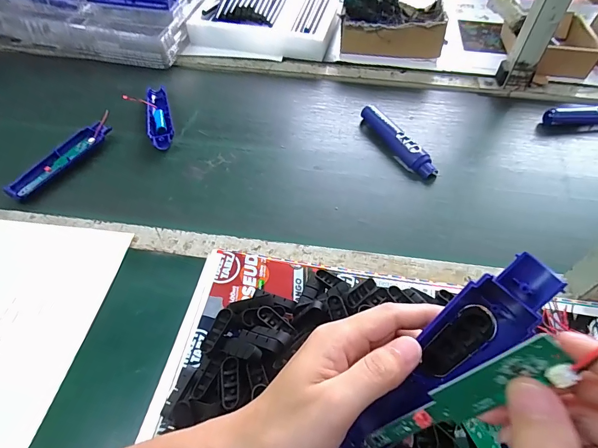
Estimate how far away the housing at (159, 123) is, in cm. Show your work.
Endpoints: (155, 89), (162, 151)
Actual size: about 10.6 cm
Size in pixels = sqrt((162 - 155)^2 + (151 - 89)^2) = 62 px
Focal length: about 370 px
Distance from the camera = focal length * actual size / size in pixels = 370 * 10.6 / 62 = 63.3 cm
